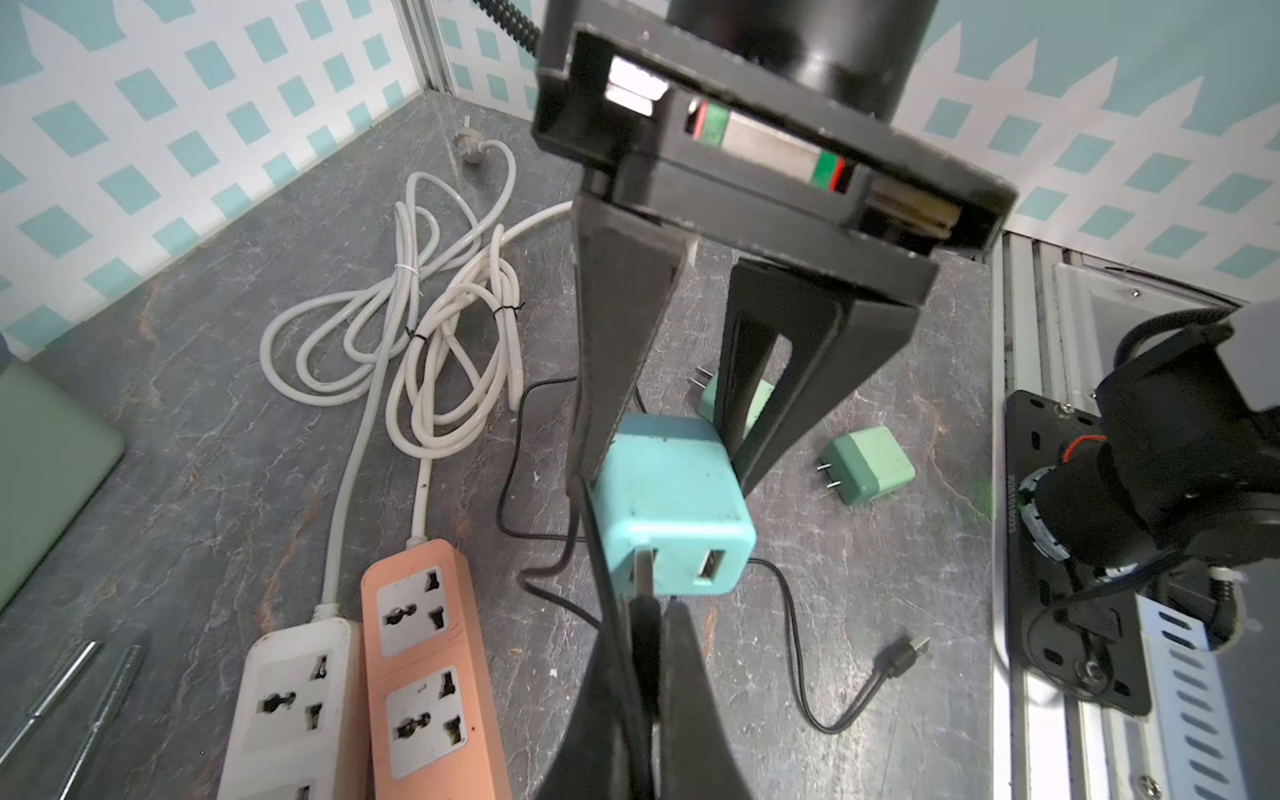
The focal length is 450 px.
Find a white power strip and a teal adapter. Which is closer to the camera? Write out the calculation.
White power strip: pixel (300, 729), depth ≈ 20.9 cm
Teal adapter: pixel (669, 501), depth ≈ 11.4 cm
Comparison: 11.4 < 20.9
Closer: teal adapter
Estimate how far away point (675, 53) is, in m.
0.074
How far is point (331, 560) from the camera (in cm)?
26.3
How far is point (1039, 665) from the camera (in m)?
0.254
